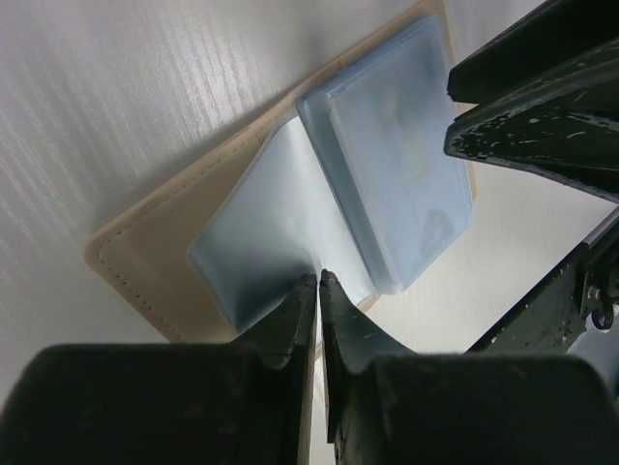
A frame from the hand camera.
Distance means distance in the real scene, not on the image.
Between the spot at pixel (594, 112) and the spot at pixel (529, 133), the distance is 1.6 cm.
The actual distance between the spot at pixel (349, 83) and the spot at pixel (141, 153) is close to 6.9 cm.
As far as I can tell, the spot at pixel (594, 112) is 9.9 cm from the camera.
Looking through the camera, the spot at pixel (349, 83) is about 12.5 cm away.
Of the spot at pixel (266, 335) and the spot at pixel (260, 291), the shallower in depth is the spot at pixel (266, 335).
